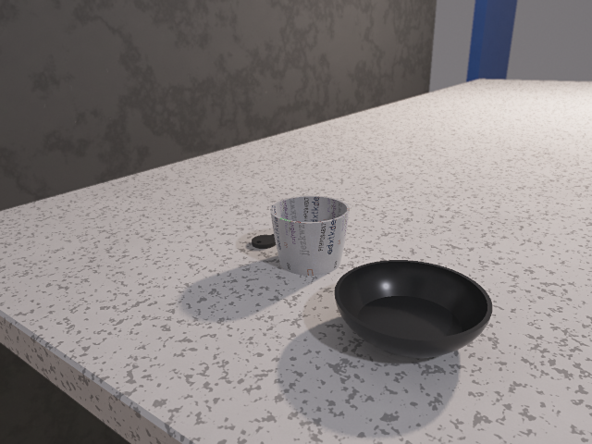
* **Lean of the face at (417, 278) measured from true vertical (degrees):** 31 degrees
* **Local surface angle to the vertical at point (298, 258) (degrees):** 9 degrees
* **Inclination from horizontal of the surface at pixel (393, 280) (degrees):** 55 degrees
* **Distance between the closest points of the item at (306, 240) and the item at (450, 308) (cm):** 4 centimeters
